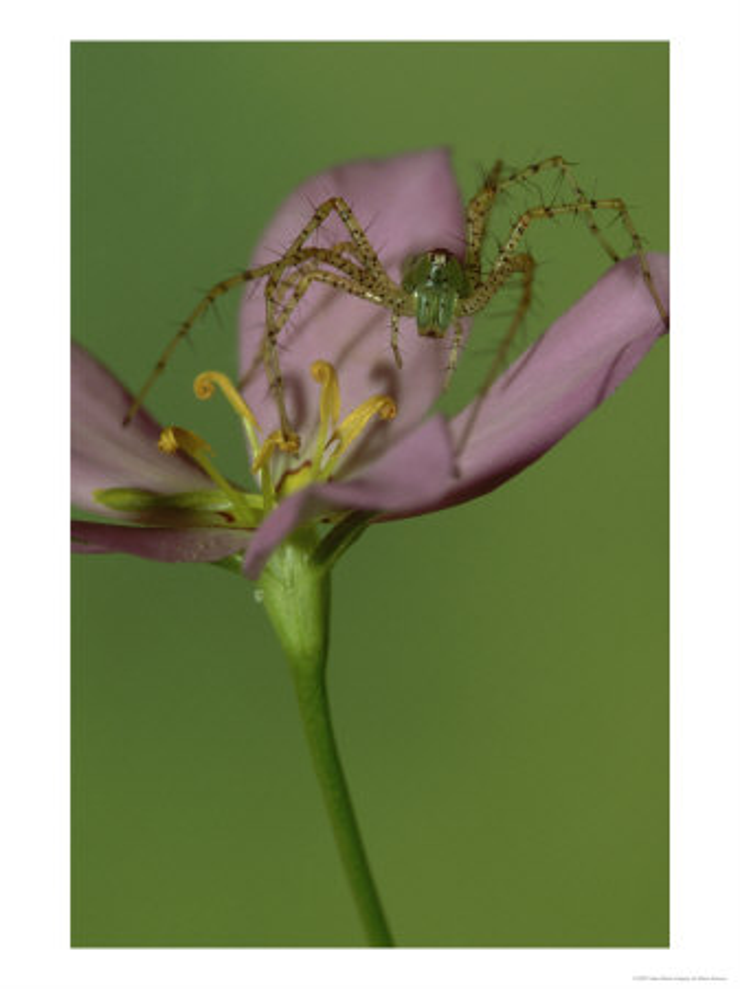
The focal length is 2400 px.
the green lynx spider at <418, 284> depth (from camera) ... 0.15 m
the flower stem at <308, 675> range from camera ... 0.13 m
the pink flower at <363, 387> depth from viewpoint ... 0.15 m
the spot at pixel <567, 352> depth from viewpoint ... 0.14 m
sensor-to-spot at pixel <220, 150> distance ... 0.15 m
